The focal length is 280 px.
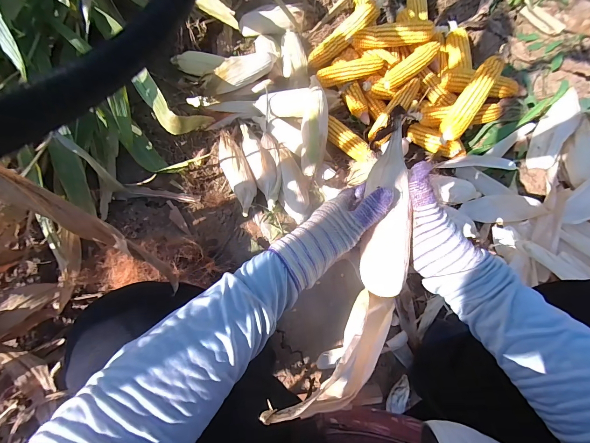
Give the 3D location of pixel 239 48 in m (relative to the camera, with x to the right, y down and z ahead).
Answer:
(-0.161, -0.505, 0.817)

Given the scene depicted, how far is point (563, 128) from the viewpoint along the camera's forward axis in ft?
1.905

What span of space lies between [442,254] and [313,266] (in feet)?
0.454

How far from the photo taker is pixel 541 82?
26.47 inches

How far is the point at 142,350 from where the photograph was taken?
224 millimetres

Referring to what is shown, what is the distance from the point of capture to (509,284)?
262 millimetres

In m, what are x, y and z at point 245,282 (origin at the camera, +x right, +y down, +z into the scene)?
(-0.045, 0.055, 0.255)

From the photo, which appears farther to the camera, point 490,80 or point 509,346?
point 490,80

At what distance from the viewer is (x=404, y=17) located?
2.419 feet

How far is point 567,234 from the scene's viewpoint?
0.539m

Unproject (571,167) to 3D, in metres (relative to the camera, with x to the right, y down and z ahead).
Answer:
(0.574, -0.112, 0.582)

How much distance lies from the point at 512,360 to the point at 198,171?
28.62 inches

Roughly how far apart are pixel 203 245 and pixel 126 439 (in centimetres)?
51.7

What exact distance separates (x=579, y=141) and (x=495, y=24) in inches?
14.38

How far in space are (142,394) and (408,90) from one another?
75.1 cm

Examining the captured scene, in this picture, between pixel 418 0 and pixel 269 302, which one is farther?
pixel 418 0

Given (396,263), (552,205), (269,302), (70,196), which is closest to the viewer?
(269,302)

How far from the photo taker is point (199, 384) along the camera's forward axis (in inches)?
8.64

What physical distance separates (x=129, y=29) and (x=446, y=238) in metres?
0.904

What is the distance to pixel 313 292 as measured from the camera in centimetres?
67.2

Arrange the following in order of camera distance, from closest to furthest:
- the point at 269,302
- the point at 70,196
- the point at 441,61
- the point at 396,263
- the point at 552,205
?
the point at 269,302, the point at 396,263, the point at 552,205, the point at 70,196, the point at 441,61

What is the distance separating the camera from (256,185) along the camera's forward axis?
0.698 metres

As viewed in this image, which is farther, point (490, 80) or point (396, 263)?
point (490, 80)
